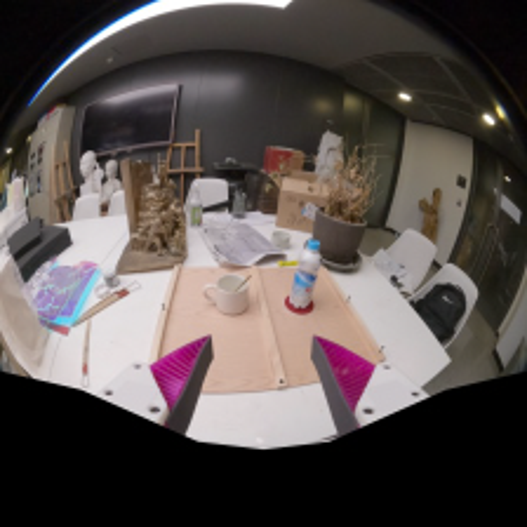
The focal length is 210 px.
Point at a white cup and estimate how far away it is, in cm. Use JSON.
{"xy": [222, 292], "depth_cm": 50.4}
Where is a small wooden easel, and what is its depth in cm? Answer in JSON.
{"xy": [196, 144], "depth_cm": 209.2}
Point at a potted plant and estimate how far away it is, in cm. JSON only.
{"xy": [339, 229], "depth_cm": 73.1}
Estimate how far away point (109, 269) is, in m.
0.54
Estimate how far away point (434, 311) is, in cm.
83.7
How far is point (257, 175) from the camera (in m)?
2.15
